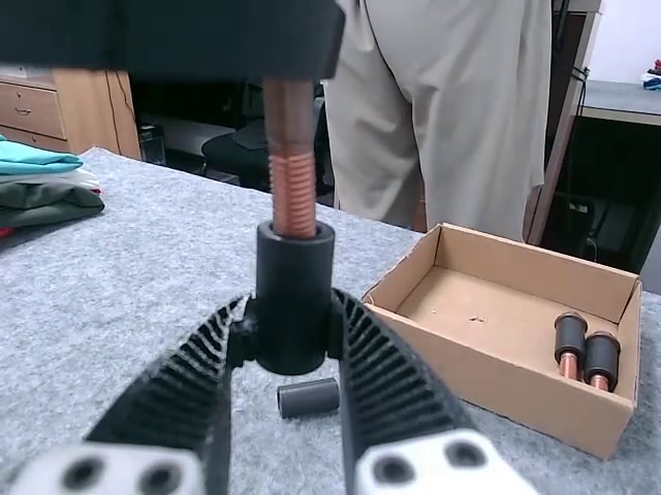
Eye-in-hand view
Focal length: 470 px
Question: camera to pixel (651, 186) distance pls
Answer: 1349mm.

Question: In the actual world, pixel (243, 434) is how far from pixel (474, 95)?
Answer: 478mm.

Question: I want to know how far pixel (161, 295) is from the camera.
Answer: 371mm.

Question: Please compute the straight-line distance between pixel (161, 295) and pixel (103, 220).
Answer: 181mm.

Question: What depth would a depth sensor at the camera report for pixel (243, 434)?
Answer: 255mm.

